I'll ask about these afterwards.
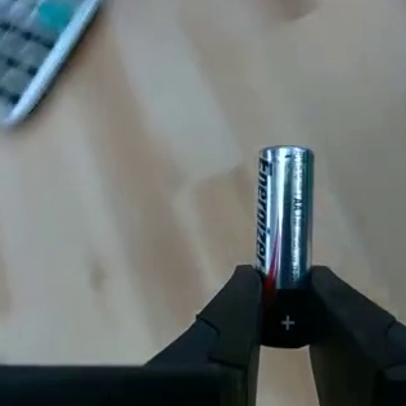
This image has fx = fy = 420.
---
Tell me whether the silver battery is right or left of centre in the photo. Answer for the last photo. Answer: right
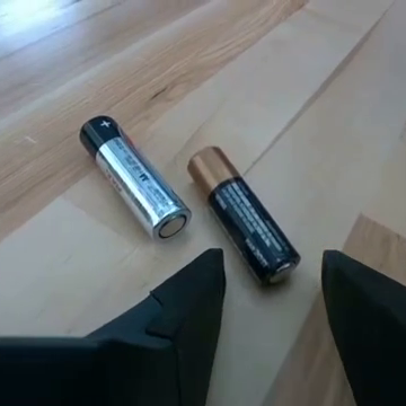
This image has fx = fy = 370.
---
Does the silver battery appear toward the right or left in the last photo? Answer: left
